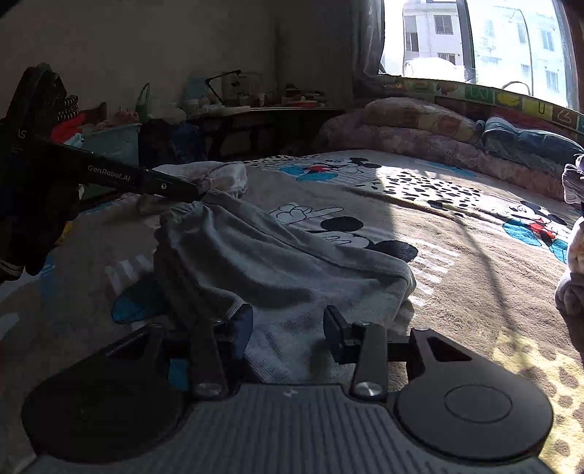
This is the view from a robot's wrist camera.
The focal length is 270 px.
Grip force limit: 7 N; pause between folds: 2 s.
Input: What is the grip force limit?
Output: The grip force limit is 7 N.
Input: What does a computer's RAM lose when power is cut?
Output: Its stored data
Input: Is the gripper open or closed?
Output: The gripper is open.
Input: What's the camera depth reading for the grey garment at pixel <263, 263>? Reply in plain English.
Output: The camera is separated from the grey garment at pixel <263, 263> by 20.6cm.
Input: How far do you reckon the grey garment at pixel <263, 263> is from pixel <85, 132>? Reply in plain English.
Output: A string stretched from the grey garment at pixel <263, 263> to pixel <85, 132> would measure 128.7cm.
Input: What is the depth value of pixel <85, 132>? Reply in plain English.
Output: Measured from the camera, pixel <85, 132> is 92.2cm away.
Input: Between pixel <170, 275> and pixel <259, 257>, how far is it? Reply in plain English.
Output: Pixel <259, 257> and pixel <170, 275> sit about 7.4cm from each other.
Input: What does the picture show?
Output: A wrist camera view of a room where a crumpled dark cloth lies on a surface with a cartoon mouse print, with black gripper parts in front and bright windows behind.
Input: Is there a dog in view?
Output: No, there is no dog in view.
